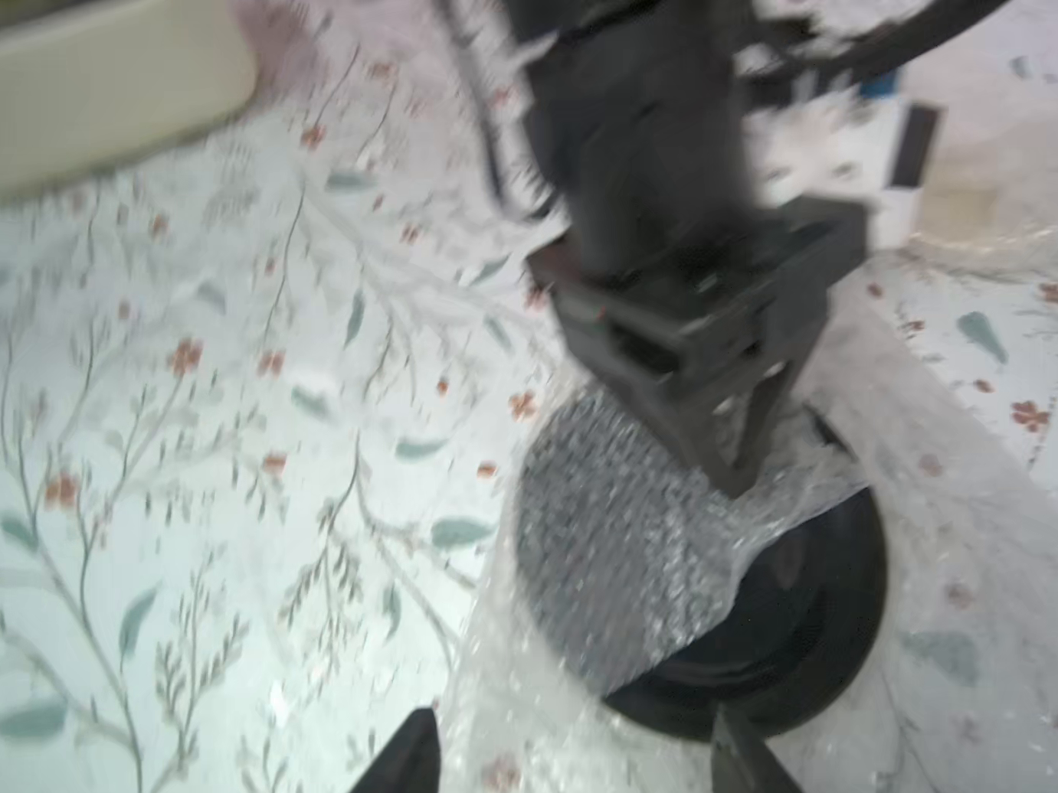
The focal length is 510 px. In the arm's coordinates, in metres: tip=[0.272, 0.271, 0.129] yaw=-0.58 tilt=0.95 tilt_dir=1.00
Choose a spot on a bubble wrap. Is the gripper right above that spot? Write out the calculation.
Bubble wrap: at (634, 546)
Where the gripper would land: (580, 742)
Error right in the picture ~ 0.024 m
Error up in the picture ~ 0.072 m
Picture right, in the arm's axes = (cos(yaw), sin(yaw)) = (cos(-0.58), sin(-0.58)) = (0.836, -0.548)
Picture up, in the arm's axes = (-sin(yaw), cos(yaw)) = (0.548, 0.836)
Move = error right * picture right + error up * picture up = 0.024 * (0.836, -0.548) + 0.072 * (0.548, 0.836) = (0.060, 0.047) m
Goal = tip + move = (0.272, 0.271) + (0.060, 0.047) = (0.332, 0.318) m
Distance to move = sqrt(0.060**2 + 0.047**2) = 0.076 m
Lined up (within 0.02 m)? 0.076 >= 0.02, so no
